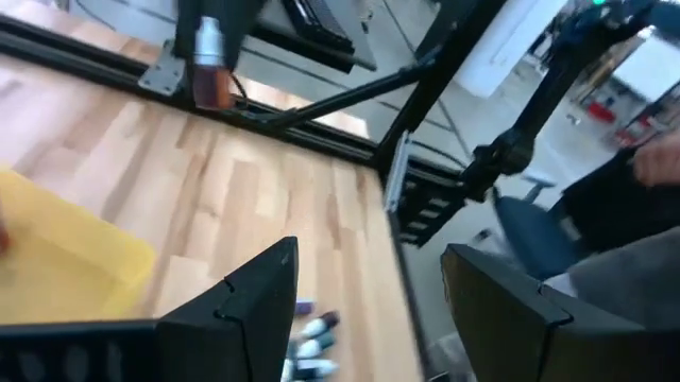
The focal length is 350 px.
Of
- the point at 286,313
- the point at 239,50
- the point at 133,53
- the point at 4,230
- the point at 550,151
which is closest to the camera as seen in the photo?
the point at 286,313

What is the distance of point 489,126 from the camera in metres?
3.729

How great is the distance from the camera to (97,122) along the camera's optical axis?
0.477 metres

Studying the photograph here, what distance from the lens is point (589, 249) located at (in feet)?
5.637

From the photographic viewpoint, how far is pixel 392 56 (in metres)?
3.948

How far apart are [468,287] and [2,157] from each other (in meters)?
0.519

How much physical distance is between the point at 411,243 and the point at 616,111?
5.762 meters

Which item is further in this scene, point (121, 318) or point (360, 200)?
point (360, 200)

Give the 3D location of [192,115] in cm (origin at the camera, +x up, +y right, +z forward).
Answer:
(13.3, -25.2, 57.5)

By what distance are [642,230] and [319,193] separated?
65.80 inches

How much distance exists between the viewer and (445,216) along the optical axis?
798mm

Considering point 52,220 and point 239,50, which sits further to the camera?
point 52,220

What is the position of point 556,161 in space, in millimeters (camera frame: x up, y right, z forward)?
(359, 2348, 3765)

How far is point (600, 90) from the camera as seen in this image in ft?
16.078

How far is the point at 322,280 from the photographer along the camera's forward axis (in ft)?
1.513

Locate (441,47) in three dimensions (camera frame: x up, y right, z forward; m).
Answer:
(0.230, 0.154, 0.535)

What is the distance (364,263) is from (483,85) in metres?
4.204

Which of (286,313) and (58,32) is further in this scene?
(58,32)

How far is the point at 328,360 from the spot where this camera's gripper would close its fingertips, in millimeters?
313

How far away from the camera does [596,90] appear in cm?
491.5

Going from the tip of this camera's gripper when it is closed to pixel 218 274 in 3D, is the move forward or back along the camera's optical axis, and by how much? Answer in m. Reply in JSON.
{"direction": "forward", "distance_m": 0.294}

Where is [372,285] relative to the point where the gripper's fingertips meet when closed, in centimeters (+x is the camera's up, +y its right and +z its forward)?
(-11.2, 3.2, 38.1)

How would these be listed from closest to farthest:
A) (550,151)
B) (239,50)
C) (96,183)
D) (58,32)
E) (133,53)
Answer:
1. (239,50)
2. (96,183)
3. (58,32)
4. (133,53)
5. (550,151)

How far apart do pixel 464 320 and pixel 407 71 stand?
53.0 cm

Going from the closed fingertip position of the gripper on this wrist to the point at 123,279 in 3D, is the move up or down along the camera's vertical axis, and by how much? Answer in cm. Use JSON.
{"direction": "down", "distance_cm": 7.0}

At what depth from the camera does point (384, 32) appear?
4.466 m

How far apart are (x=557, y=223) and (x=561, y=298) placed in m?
2.164
